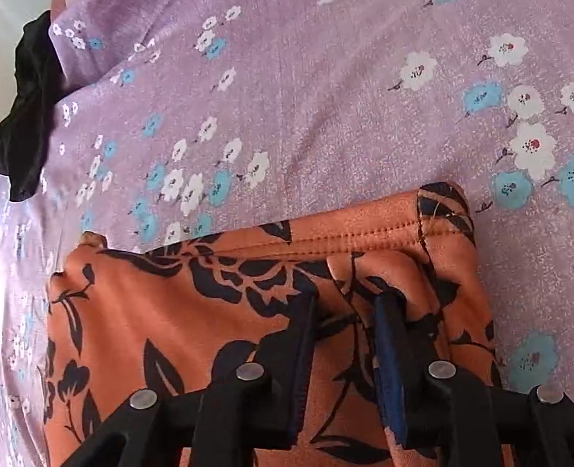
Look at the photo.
Weighing the spot at <160, 428> against the spot at <265, 313> for camera distance, the nearer is the spot at <160, 428>.
The actual distance between the spot at <369, 52> and the spot at <132, 86> is close to 28.4 cm.
The z-distance from the camera to the spot at <384, 62> is 18.0 cm.
The camera sees the spot at <446, 386> at a depth of 7.0 cm.
